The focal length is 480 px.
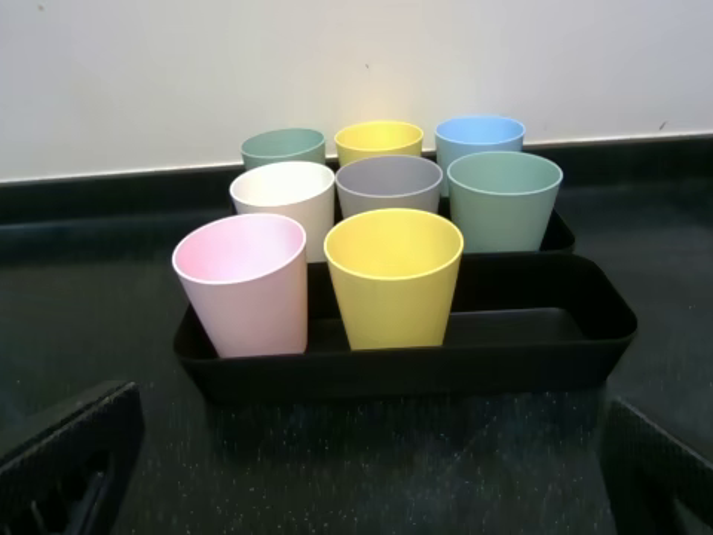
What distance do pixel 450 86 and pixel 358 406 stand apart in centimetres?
35.3

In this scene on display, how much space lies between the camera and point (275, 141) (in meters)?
0.481

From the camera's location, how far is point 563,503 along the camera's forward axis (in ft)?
0.744

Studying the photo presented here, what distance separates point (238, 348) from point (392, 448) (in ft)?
0.342

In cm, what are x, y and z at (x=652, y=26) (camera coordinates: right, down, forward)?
(28.7, -23.4, 46.9)

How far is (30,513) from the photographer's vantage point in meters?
0.068

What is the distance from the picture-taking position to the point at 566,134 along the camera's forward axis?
0.522 meters

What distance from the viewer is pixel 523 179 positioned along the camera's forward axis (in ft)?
1.232

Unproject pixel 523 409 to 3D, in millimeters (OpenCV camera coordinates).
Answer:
(95, 81, 275)

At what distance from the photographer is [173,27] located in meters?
0.459

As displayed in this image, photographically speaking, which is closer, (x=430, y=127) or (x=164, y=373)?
(x=164, y=373)

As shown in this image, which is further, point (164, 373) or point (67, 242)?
point (67, 242)

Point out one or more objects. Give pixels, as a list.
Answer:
- tray [534,335]

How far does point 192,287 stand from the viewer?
25.9 centimetres

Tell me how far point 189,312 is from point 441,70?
35.0 centimetres

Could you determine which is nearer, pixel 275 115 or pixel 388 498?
pixel 388 498

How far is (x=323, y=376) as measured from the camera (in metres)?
0.273

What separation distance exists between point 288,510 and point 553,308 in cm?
22.4
